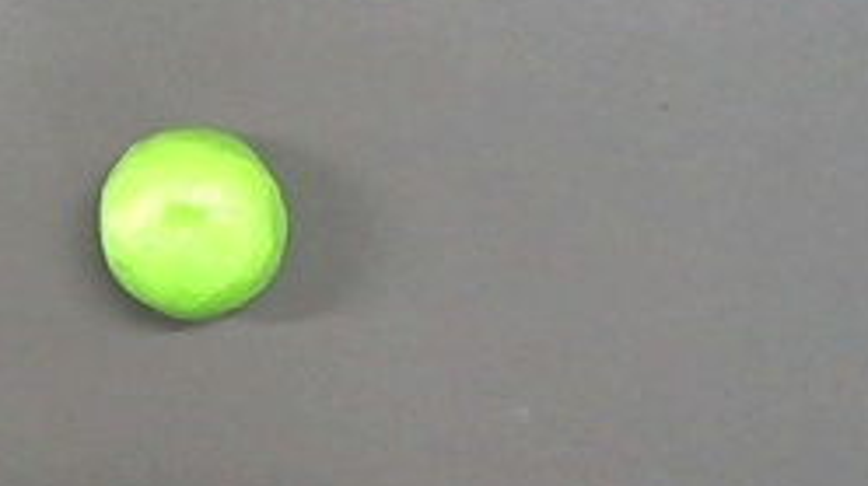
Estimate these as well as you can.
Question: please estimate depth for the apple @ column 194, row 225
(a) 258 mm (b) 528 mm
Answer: (b)

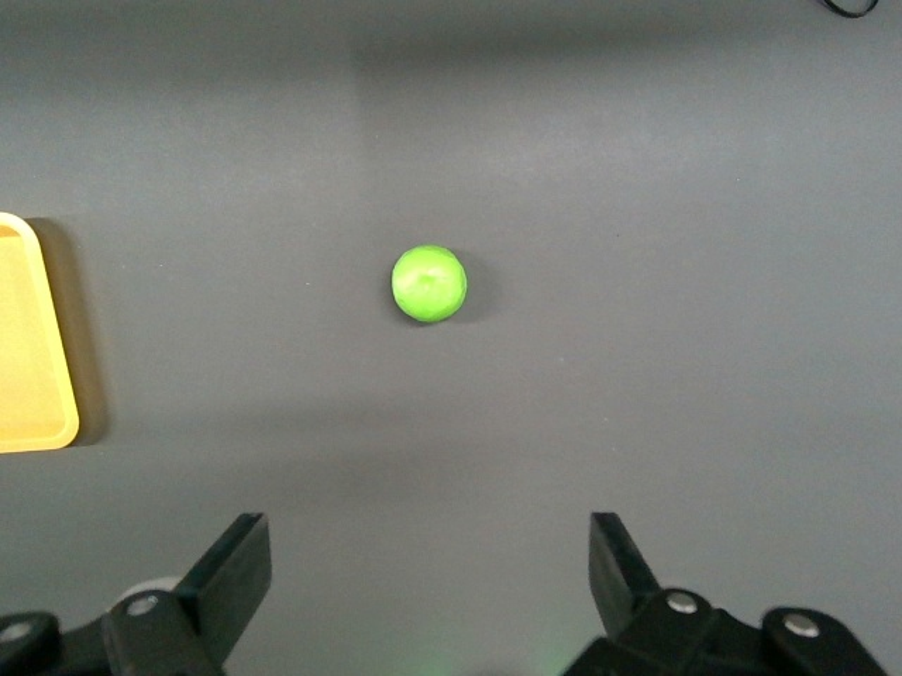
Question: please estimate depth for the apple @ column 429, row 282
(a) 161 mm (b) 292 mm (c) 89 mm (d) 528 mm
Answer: (d)

